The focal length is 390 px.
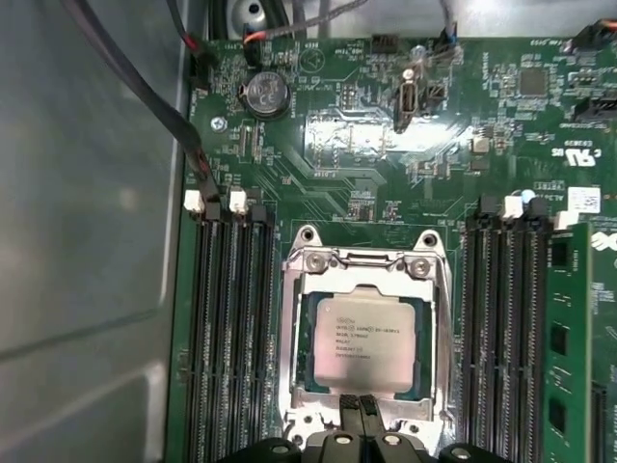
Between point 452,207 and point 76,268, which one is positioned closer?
point 76,268

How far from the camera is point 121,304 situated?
0.480ft

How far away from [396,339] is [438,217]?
0.188 ft

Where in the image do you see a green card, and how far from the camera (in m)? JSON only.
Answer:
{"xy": [569, 347], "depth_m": 0.144}

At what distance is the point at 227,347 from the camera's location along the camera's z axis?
17.8 cm

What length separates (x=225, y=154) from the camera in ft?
0.61

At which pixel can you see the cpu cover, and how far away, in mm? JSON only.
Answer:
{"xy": [366, 261], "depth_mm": 171}

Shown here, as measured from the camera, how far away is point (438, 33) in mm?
192

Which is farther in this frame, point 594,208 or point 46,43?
point 594,208

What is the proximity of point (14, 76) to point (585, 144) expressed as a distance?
0.690 feet

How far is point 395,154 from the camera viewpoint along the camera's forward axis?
0.582ft

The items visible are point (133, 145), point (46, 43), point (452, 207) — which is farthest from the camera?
point (452, 207)

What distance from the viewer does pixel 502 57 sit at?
175 mm

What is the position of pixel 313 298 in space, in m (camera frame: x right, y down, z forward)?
(0.002, 0.028, 0.171)

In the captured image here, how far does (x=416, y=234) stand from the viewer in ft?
0.57

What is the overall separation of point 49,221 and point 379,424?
119 millimetres

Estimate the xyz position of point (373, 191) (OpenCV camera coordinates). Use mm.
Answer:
(30, -20, 177)

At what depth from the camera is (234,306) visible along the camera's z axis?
17.7cm

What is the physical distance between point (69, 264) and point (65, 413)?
0.154 ft
